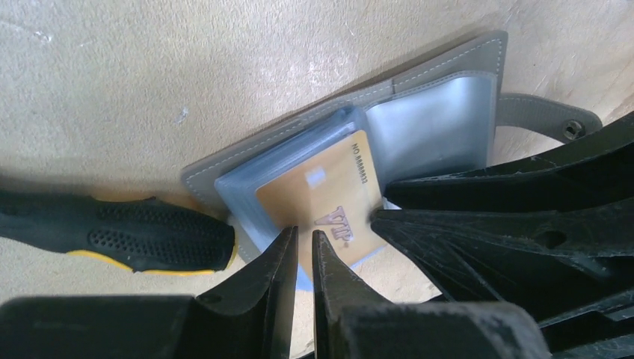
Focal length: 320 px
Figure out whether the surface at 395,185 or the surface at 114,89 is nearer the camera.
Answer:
The surface at 114,89
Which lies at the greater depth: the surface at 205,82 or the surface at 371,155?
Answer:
The surface at 371,155
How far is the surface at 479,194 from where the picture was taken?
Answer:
15.8cm
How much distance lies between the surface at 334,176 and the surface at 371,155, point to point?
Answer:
2.4cm
